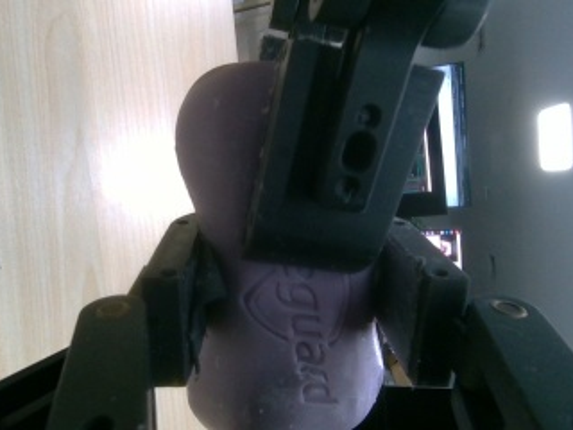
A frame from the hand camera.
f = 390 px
farther from camera: the surface at (x=530, y=323) than the surface at (x=513, y=43)? Reply YES or NO.
Answer:
NO
farther from camera: the surface at (x=249, y=355) than the surface at (x=151, y=79)? Reply YES or NO.
Answer:
NO
farther from camera: the surface at (x=403, y=353) than the surface at (x=543, y=273)? Reply YES or NO.
Answer:
NO
I'd like to know the distance between the surface at (x=543, y=273) and the surface at (x=530, y=323). Tell me briefly.
Answer:
approx 3662 mm
What depth would a depth sensor at the camera report for the surface at (x=249, y=319)? Answer in a sentence.
Answer:
That's 79 mm.
